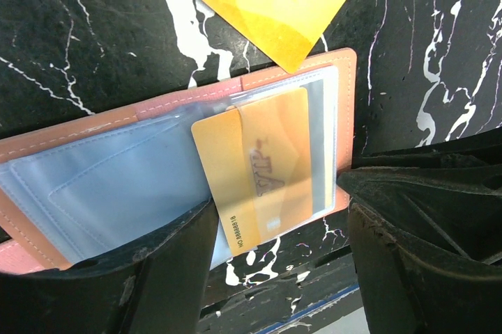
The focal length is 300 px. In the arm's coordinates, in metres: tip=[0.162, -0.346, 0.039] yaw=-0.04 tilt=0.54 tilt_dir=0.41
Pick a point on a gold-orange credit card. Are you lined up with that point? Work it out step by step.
Gold-orange credit card: pixel (250, 139)
Where the gripper would land: (269, 190)
Gap right in the picture ≈ -0.007 m
Gap up in the picture ≈ 0.033 m
Picture right, in the arm's axes = (cos(yaw), sin(yaw)) = (cos(-0.04), sin(-0.04)) = (0.999, -0.040)
Picture up, in the arm's axes = (-sin(yaw), cos(yaw)) = (0.040, 0.999)
Move = gap right × picture right + gap up × picture up = -0.007 × (0.999, -0.040) + 0.033 × (0.040, 0.999) = (-0.006, 0.033) m
Target = tip + move = (0.162, -0.346) + (-0.006, 0.033) = (0.156, -0.313) m
Length of the move = √((-0.006)² + 0.033²) = 0.034 m
Lined up (within 0.02 m)? 0.034 ≥ 0.02, so no
